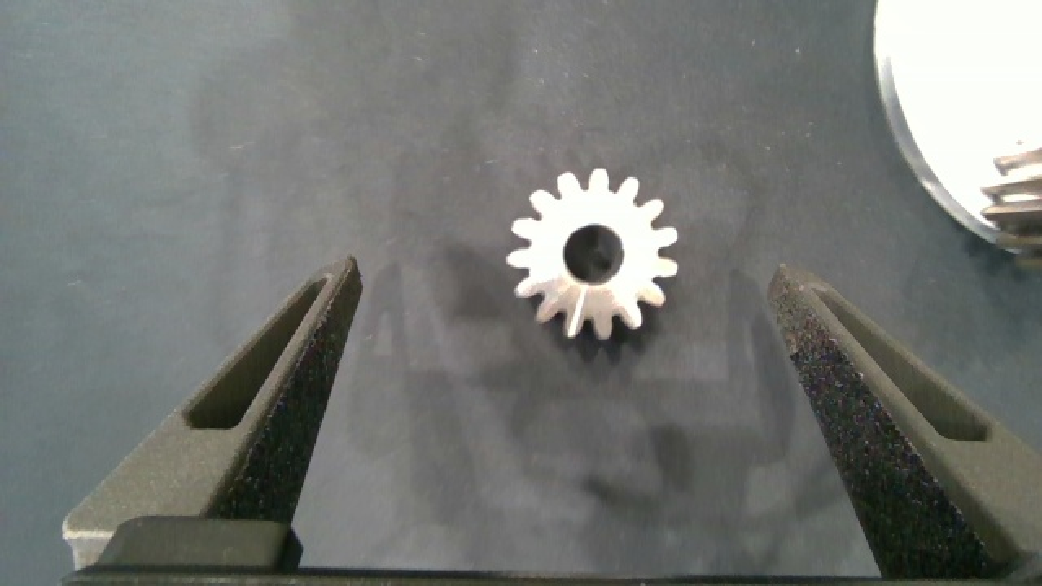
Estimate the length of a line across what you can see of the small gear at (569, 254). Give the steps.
Physical size ~ 3.7 cm
Edge pixels: (510, 254), (658, 254)
Apparent size = 658 - 510 = 148 px
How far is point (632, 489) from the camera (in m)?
0.164
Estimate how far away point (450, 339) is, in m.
0.161
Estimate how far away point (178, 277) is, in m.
0.161
